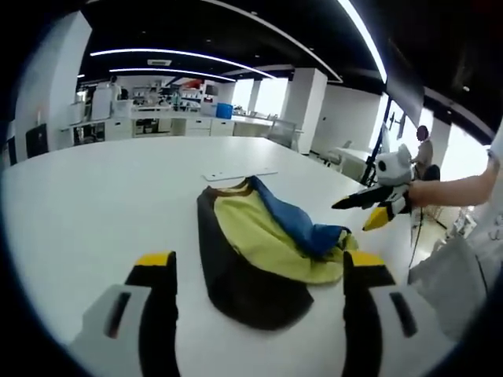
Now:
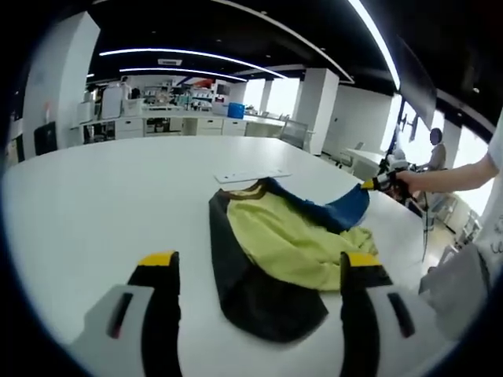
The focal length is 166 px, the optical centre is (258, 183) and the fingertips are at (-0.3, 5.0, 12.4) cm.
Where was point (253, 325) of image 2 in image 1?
[242, 314]
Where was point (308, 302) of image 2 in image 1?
[293, 292]
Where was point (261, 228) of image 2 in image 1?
[246, 222]
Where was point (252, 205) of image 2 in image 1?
[238, 201]
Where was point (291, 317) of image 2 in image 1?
[278, 306]
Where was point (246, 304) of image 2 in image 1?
[234, 294]
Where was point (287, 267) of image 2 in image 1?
[272, 260]
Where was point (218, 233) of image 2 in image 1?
[205, 228]
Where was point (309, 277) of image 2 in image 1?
[294, 269]
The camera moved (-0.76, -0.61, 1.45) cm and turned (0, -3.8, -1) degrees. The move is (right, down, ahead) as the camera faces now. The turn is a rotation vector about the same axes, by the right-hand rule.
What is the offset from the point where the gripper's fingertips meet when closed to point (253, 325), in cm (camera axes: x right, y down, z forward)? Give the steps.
Same point in image 1: (242, 314)
Lens distortion: too large to triangulate
Estimated depth ≈ 14.0 cm
Right of the camera ≈ -0.6 cm
Down from the camera ≈ 16.6 cm
Offset = (right, down, depth) - fingertips = (-0.6, 16.6, 14.0) - (-0.3, 5.0, 12.4) = (-0.3, 11.6, 1.6) cm
Between the fingers? no
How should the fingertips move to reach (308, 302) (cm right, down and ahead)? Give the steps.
Same point in image 1: (293, 292)
Lens distortion: too large to triangulate
Estimated depth ≈ 17.7 cm
Right of the camera ≈ 6.9 cm
Down from the camera ≈ 16.5 cm
Offset = (right, down, depth) - fingertips = (6.9, 16.5, 17.7) - (-0.3, 5.0, 12.4) = (7.2, 11.5, 5.3) cm
Between the fingers? no
